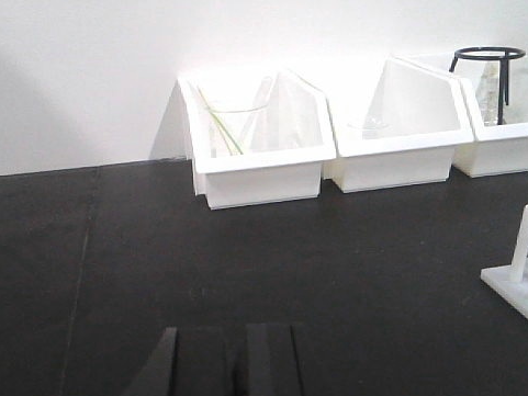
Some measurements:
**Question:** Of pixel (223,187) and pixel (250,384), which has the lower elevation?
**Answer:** Pixel (223,187)

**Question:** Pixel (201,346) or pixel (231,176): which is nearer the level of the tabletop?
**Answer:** Pixel (231,176)

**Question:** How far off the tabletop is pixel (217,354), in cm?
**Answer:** Approx. 18.9 cm

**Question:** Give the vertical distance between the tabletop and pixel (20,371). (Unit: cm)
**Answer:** Approx. 0.0 cm

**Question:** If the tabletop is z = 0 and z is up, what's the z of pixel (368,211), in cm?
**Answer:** Approx. 0.0 cm

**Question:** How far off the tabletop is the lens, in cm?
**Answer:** Approx. 25.6 cm

